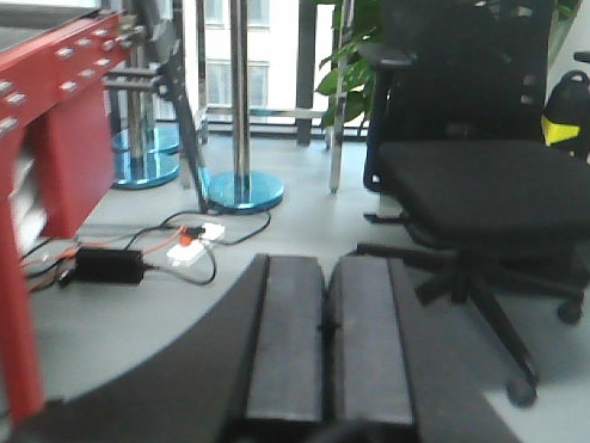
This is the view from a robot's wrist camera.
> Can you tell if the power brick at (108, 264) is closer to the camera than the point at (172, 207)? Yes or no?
yes
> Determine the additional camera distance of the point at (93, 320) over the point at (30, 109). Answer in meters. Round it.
0.7 meters
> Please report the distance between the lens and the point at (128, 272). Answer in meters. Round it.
1.6 meters
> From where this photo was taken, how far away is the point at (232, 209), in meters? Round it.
2.0 meters
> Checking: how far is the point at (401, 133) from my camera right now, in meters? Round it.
1.6 meters
